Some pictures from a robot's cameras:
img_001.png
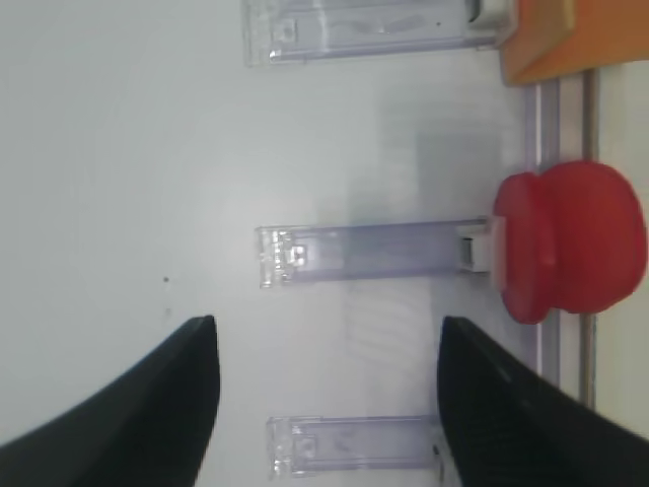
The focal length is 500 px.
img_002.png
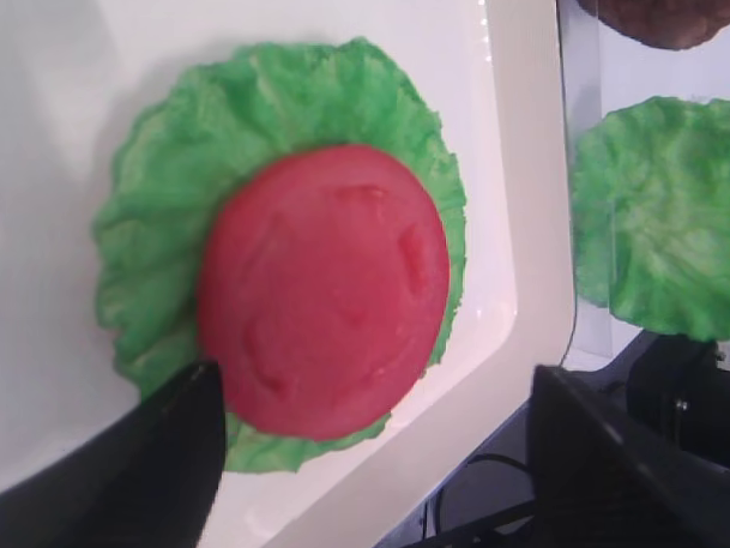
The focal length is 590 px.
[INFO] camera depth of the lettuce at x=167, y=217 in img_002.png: 12.9 cm
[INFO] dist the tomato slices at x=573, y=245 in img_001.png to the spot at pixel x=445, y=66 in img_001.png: 13.1 cm
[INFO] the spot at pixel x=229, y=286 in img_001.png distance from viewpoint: 32.5 cm
